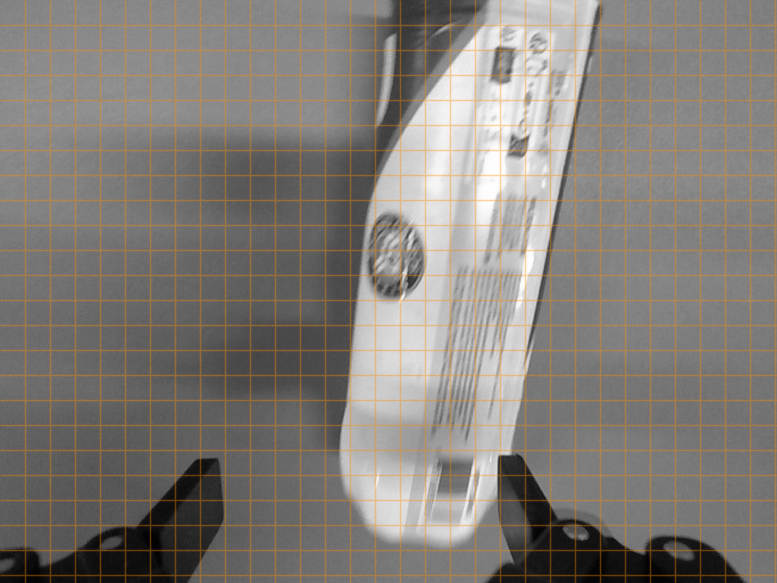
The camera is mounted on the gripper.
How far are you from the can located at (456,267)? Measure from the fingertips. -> 0.076 m
